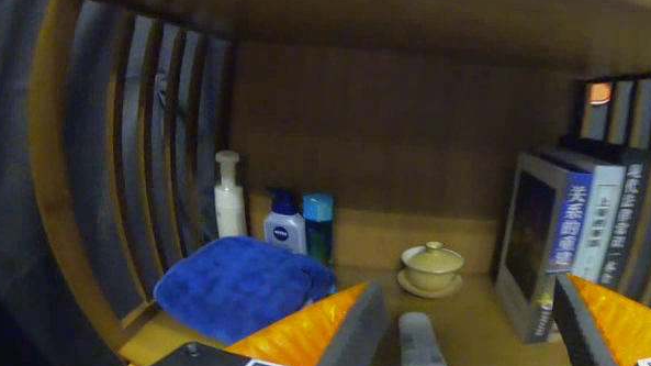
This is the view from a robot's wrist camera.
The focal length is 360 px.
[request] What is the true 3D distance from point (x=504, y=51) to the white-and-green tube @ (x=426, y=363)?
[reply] about 40.0 cm
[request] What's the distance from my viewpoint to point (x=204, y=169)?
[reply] about 54.9 cm
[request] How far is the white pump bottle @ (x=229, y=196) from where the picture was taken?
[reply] about 56.0 cm
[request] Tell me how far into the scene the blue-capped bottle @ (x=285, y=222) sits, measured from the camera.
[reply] about 53.4 cm
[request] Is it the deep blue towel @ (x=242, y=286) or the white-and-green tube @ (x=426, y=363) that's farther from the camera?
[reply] the deep blue towel
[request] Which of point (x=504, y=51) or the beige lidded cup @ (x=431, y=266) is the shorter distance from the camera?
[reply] point (x=504, y=51)
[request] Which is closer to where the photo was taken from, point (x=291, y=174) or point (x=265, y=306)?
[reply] point (x=265, y=306)
